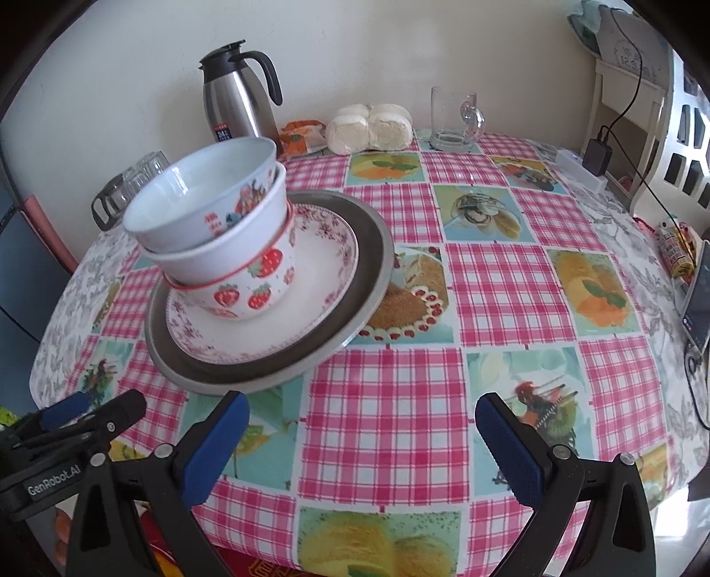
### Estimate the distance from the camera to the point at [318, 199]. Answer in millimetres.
266

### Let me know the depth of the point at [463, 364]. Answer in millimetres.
206

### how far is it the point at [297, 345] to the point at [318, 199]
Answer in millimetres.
170

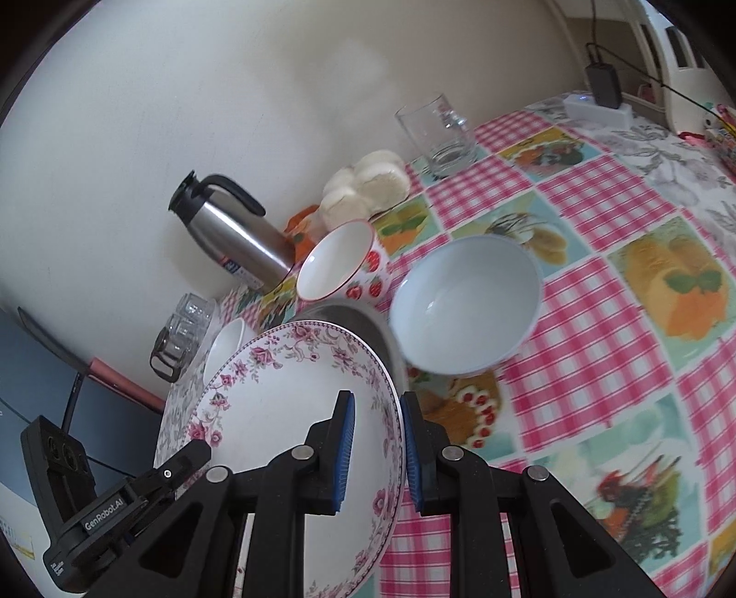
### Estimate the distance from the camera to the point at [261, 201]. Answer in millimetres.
550

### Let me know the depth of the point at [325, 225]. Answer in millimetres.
420

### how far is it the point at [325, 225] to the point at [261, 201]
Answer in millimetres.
244

